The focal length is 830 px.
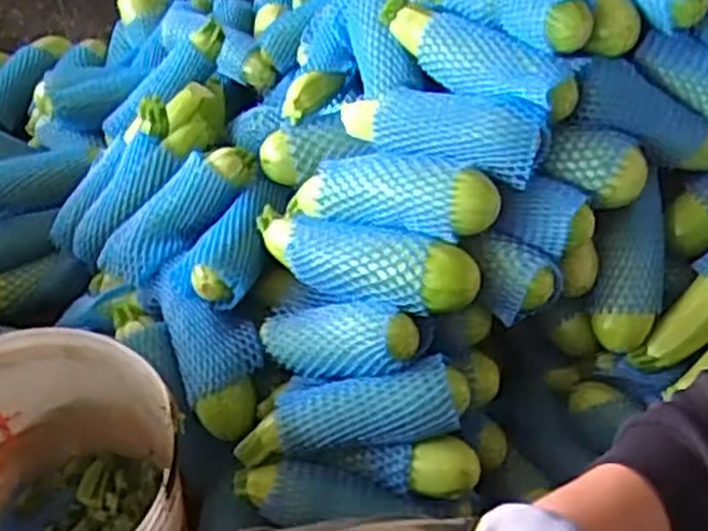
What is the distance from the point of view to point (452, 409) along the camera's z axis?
0.741m

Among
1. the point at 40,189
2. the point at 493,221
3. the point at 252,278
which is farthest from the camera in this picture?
the point at 40,189

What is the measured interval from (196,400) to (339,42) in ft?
1.395

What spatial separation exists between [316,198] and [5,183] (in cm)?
47.2

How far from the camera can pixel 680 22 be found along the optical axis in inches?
31.47

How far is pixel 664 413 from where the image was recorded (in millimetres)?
404

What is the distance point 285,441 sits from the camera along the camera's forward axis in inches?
30.01

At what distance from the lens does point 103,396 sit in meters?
0.823

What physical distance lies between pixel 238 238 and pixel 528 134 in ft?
0.997

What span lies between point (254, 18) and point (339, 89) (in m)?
0.397

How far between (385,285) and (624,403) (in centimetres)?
28.1

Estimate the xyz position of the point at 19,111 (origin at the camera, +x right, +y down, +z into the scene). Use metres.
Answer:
(-0.512, -0.236, 1.293)

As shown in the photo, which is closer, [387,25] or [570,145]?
[570,145]

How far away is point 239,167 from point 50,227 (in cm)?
28.1

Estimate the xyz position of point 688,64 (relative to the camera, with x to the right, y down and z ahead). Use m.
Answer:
(0.338, -0.204, 0.825)

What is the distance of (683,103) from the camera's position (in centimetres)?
82.0

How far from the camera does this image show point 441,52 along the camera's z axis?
81.2cm

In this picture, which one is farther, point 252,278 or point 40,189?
point 40,189

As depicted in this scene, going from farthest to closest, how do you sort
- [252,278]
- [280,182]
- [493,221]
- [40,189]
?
1. [40,189]
2. [280,182]
3. [252,278]
4. [493,221]

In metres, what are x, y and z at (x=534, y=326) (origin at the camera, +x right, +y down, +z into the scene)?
(0.189, 0.064, 0.857)

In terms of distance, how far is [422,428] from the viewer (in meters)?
0.747

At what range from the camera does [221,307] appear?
0.837 meters
